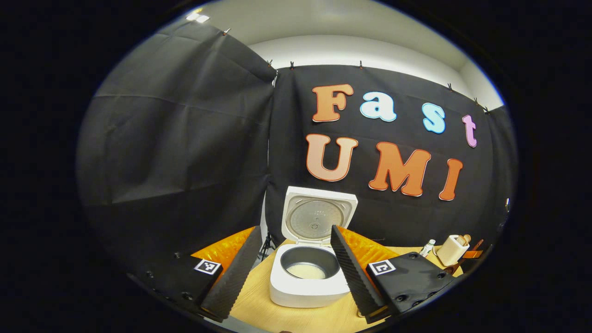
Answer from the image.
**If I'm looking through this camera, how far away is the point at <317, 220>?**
47.8 centimeters

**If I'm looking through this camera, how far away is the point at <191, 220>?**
53.5 centimeters

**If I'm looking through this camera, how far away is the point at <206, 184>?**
62.0 centimeters

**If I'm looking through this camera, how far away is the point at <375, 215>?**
80.2 centimeters

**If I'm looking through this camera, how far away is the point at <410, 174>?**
70.1 centimeters

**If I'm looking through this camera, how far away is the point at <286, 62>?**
99.2 centimeters

